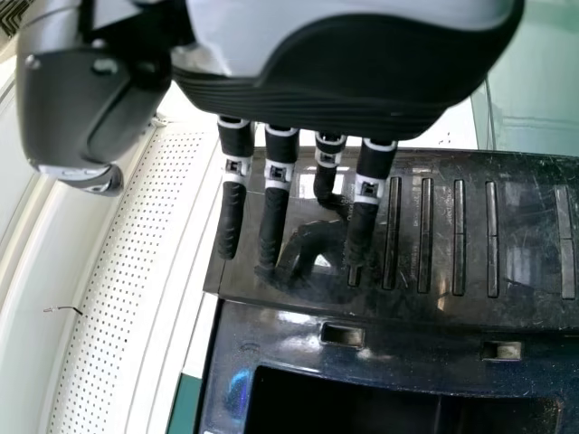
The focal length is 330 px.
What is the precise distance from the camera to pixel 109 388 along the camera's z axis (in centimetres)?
61.7

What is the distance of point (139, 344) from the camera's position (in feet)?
2.197

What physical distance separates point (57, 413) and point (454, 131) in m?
1.225

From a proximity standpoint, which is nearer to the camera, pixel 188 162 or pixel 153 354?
pixel 153 354

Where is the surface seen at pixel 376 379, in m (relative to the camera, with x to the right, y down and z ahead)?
(0.042, 0.103, 0.165)

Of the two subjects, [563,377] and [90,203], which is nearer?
[563,377]

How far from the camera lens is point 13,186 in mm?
604

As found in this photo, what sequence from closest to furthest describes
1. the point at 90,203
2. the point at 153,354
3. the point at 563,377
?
the point at 563,377, the point at 153,354, the point at 90,203

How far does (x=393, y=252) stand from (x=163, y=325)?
69.4cm

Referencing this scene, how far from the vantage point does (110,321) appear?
0.716 metres

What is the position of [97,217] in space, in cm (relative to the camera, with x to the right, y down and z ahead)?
(-58.9, 6.4, 84.1)

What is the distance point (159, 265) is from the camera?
774mm

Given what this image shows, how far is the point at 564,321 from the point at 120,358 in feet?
2.762

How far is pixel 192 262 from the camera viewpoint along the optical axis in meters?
0.760

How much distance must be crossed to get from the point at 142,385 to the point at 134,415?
0.076 m

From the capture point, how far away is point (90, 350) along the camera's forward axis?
0.681 metres

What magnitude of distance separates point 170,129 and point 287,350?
1.011m

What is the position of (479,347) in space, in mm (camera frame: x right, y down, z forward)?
(98, 84, 155)

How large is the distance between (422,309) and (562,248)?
0.081m

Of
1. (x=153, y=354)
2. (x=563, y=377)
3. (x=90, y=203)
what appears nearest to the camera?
(x=563, y=377)

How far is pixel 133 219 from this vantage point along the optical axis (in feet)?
2.863

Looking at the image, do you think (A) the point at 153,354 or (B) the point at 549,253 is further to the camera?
(A) the point at 153,354

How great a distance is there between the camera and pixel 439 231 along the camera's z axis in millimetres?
162
